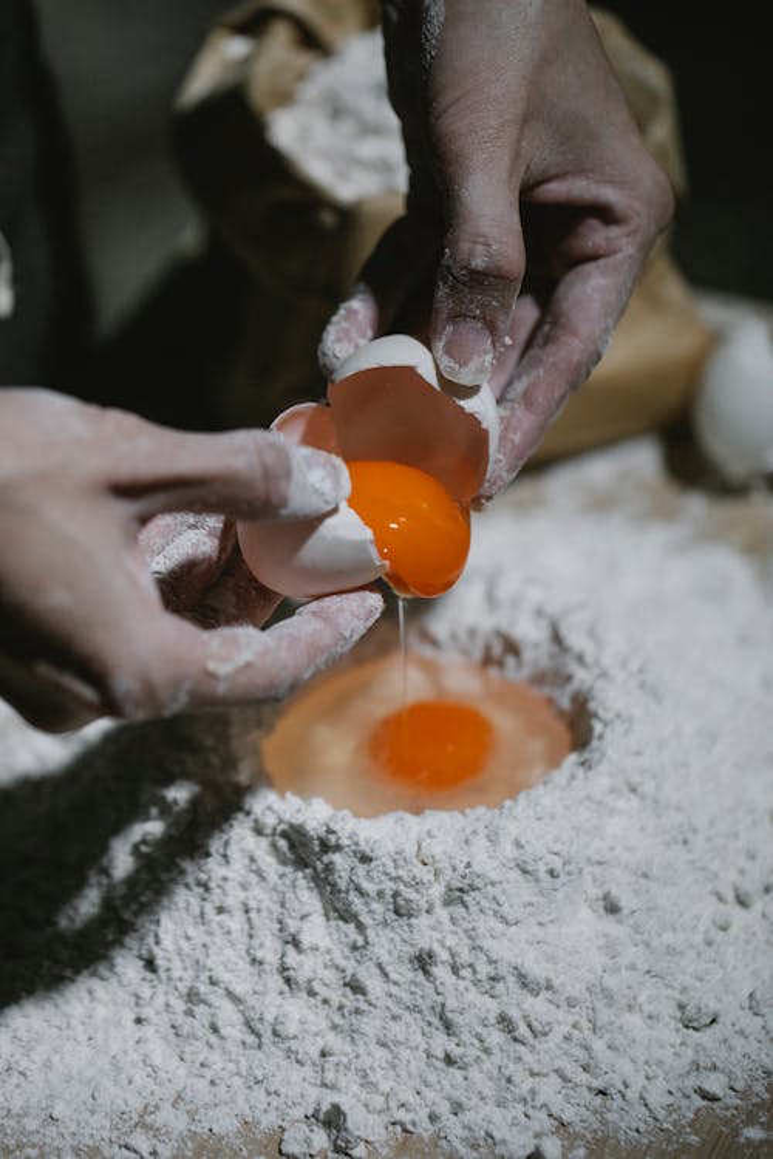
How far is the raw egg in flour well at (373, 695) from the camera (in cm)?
46.0
